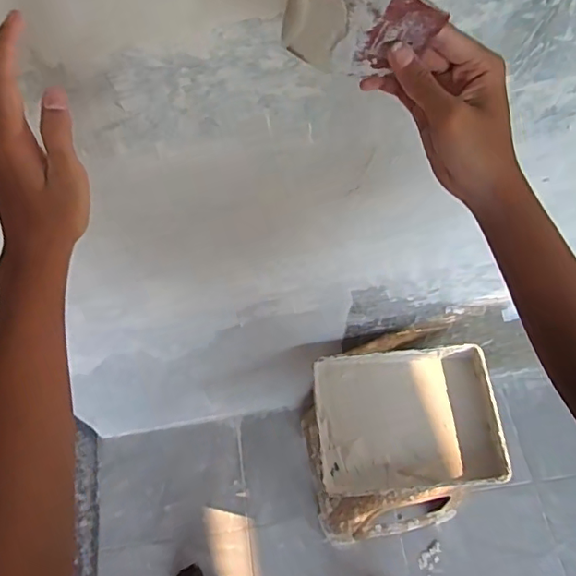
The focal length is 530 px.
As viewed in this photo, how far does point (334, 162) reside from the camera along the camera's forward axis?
2.105 ft

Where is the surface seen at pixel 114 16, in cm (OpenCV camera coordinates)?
(-14.6, -22.7, 44.5)

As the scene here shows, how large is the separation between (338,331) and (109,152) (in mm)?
662

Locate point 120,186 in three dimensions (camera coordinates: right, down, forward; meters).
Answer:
(-0.197, -0.119, 0.625)

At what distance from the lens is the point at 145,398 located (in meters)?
1.257

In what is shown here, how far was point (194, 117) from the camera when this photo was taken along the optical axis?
55.2 centimetres

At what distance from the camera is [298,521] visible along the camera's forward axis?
4.620 ft

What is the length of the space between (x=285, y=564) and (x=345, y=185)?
107.6 cm

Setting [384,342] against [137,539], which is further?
[137,539]

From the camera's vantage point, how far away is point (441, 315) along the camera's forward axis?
3.657 ft

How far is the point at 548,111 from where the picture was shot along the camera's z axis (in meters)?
0.605

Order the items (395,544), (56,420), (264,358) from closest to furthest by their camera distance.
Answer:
(56,420) < (264,358) < (395,544)

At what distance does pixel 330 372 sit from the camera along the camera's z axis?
110.7 cm

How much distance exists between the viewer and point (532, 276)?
1.329 feet

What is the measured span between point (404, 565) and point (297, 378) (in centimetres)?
54.5

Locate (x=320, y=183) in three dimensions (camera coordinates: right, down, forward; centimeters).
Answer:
(4.2, -13.4, 67.7)

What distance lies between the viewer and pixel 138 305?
2.945ft

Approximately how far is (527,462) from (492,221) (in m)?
1.245

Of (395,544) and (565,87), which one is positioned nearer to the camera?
(565,87)

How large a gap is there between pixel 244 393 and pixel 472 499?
26.67 inches

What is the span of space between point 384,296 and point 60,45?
70.0 cm

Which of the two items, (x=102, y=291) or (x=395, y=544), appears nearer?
(x=102, y=291)

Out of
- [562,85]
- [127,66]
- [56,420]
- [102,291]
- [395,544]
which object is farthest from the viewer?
[395,544]
